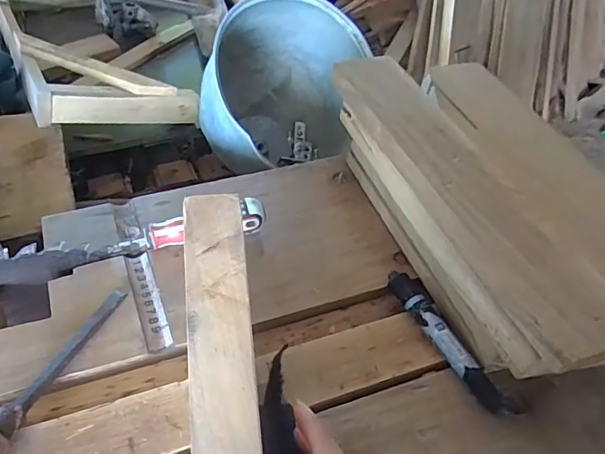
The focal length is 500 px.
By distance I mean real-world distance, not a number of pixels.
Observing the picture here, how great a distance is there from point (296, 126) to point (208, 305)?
541 mm

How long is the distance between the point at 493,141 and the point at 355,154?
13.7cm

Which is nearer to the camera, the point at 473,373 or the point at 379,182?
the point at 473,373

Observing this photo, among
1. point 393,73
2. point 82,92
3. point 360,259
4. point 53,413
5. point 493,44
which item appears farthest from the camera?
point 493,44

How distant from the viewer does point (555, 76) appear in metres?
2.43

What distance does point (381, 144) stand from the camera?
1.638 ft

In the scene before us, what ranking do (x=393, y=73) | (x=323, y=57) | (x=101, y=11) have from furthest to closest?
1. (x=101, y=11)
2. (x=323, y=57)
3. (x=393, y=73)

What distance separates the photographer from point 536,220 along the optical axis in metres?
0.41

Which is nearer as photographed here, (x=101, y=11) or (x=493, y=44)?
(x=101, y=11)

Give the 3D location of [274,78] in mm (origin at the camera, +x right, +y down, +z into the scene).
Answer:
(-47, -226, 780)

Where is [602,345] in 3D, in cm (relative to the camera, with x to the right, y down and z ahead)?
(18.6, 7.6, 33.6)

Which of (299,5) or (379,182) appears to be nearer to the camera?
(379,182)

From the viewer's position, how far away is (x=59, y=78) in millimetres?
787

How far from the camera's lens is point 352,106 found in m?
0.55

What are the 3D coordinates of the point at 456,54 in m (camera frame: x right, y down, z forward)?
(0.656, -0.745, 2.322)

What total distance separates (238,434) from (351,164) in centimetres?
39.9

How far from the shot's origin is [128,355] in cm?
39.2

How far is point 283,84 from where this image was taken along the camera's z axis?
2.596ft

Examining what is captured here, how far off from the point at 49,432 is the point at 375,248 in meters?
0.33

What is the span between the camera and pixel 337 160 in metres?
0.60

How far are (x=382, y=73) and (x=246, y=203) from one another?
0.700 feet

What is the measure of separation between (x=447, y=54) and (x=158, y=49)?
1634mm

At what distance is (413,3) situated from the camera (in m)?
2.39
